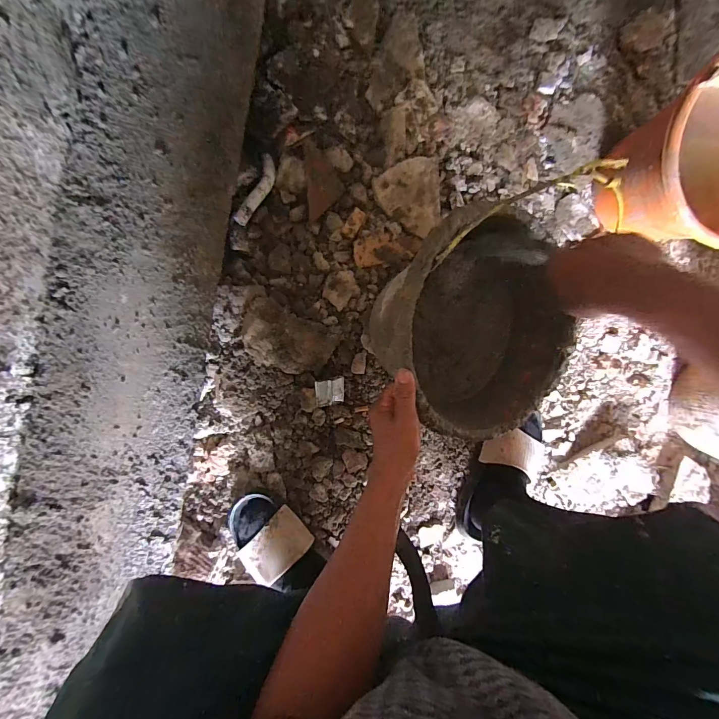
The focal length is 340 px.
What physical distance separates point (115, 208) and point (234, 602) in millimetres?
498

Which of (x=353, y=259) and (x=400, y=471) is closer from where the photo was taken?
(x=400, y=471)

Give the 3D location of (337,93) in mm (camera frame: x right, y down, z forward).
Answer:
(-38, -454, 579)

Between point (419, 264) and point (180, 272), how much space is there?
332mm

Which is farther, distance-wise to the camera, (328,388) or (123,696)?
(328,388)

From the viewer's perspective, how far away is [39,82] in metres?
0.395

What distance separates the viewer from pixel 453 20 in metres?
0.599

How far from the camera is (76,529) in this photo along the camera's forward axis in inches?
18.66

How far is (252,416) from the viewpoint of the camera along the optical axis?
56.7 cm

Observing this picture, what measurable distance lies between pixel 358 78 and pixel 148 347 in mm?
555

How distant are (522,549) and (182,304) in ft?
1.742

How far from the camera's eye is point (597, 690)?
292mm

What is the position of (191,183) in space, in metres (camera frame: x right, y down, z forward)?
(-0.233, -0.244, 0.473)

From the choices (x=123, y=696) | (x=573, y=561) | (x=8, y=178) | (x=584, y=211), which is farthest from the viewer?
(x=584, y=211)

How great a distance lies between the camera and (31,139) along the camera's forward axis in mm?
406

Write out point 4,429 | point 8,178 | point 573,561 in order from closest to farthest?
point 573,561 < point 8,178 < point 4,429

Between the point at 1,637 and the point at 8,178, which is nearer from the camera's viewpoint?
the point at 8,178

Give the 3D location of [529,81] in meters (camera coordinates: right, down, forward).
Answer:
(0.309, -0.505, 0.618)

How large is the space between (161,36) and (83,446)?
0.568 meters

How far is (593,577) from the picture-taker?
1.080 ft

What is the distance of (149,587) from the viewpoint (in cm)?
27.6

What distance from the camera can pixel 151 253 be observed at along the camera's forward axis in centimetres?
46.9

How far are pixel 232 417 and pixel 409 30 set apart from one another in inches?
28.47
